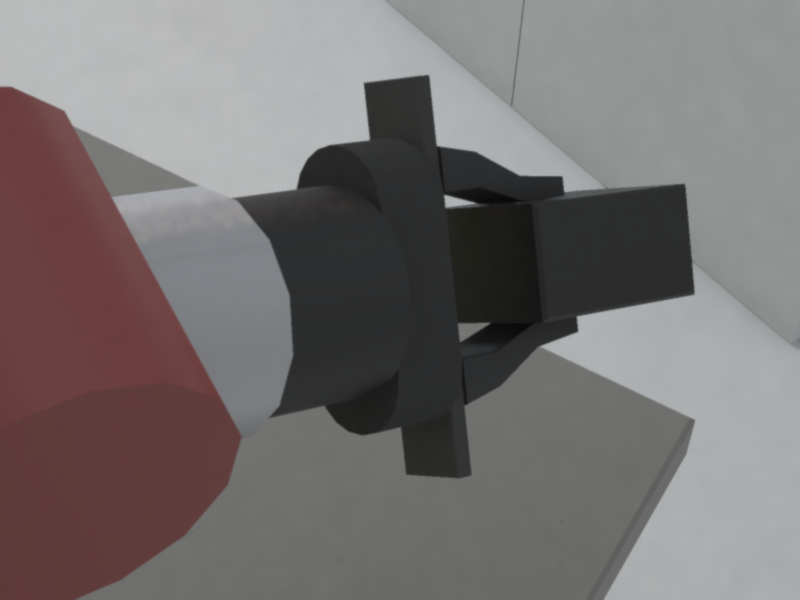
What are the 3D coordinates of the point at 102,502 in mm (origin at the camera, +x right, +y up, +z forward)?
(-73, -50, 545)

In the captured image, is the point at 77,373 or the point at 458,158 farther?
the point at 458,158

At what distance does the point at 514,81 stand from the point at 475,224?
1.43 m

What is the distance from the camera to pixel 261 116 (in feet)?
6.92

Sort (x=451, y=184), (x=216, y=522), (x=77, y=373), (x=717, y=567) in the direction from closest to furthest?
(x=77, y=373)
(x=451, y=184)
(x=216, y=522)
(x=717, y=567)

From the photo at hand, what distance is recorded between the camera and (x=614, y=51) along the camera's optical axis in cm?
193.7

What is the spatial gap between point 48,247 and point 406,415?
14.8 cm

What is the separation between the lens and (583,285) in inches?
26.70

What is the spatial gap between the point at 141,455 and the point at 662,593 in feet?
4.39

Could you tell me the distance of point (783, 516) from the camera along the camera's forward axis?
187.6 centimetres

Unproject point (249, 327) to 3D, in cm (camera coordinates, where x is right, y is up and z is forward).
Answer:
(-3.9, -0.7, 57.6)

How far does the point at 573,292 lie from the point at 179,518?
0.16 metres

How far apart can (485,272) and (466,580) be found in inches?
7.18

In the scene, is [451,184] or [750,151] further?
[750,151]

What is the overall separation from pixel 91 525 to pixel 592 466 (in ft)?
1.12

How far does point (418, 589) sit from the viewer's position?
82.3cm

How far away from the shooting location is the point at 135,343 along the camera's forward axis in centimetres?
52.2

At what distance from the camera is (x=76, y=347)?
1.682 feet

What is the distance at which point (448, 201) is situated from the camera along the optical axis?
2.06 m

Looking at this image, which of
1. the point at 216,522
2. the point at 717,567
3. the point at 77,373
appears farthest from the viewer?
the point at 717,567

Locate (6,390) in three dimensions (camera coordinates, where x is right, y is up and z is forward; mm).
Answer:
(-89, -21, 504)

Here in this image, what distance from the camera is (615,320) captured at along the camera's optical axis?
198.7 centimetres
